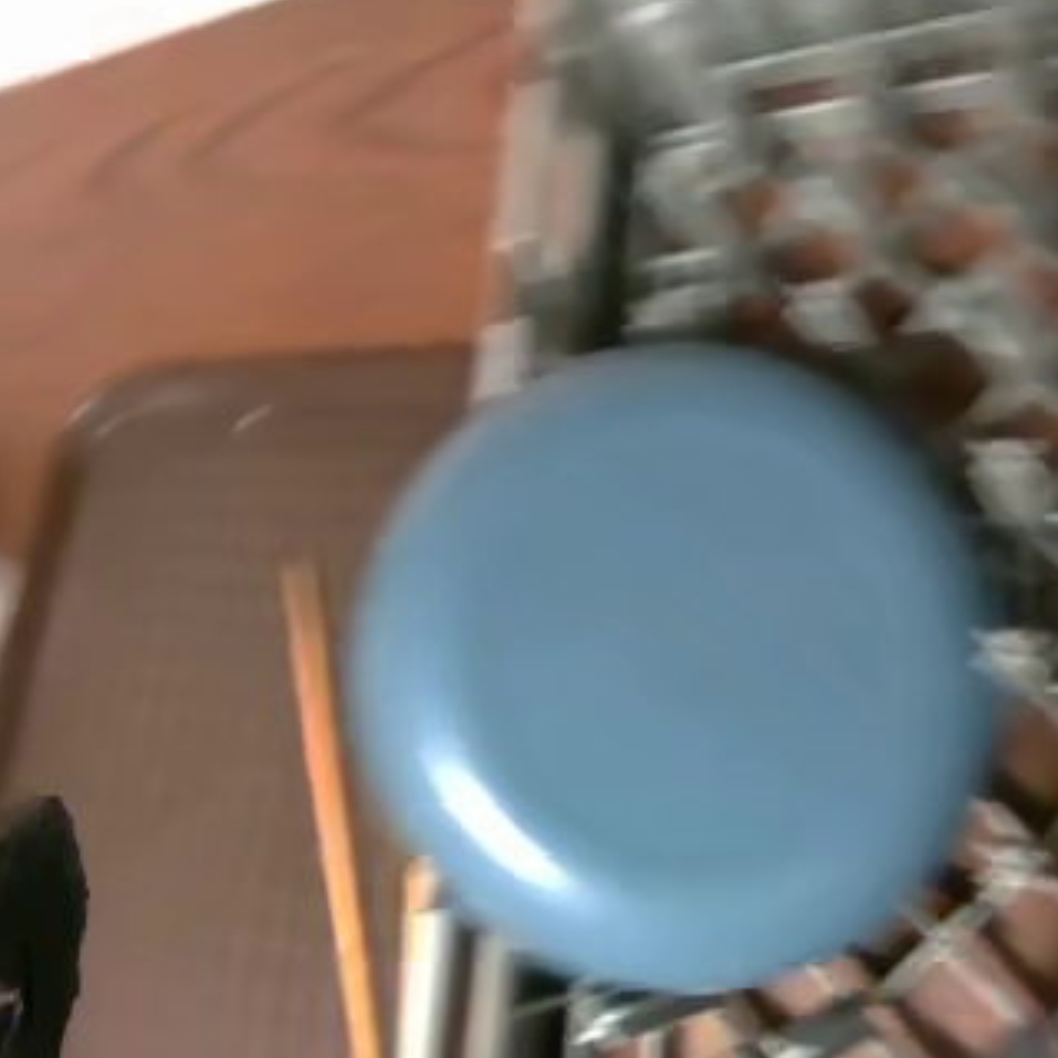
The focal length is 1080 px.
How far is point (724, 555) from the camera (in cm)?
29.5
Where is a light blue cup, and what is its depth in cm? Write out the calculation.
Location: (674, 694)
Edges: (527, 392), (826, 954)
Span in pixels = sqrt((826 - 527)**2 + (954 - 392)**2) = 637 px
True span ~ 17.4 cm
Distance = focal length * true span / span in pixels = 1080 * 17.4 / 637 = 29.5 cm
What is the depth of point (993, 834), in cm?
34.3
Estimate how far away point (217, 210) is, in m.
0.599
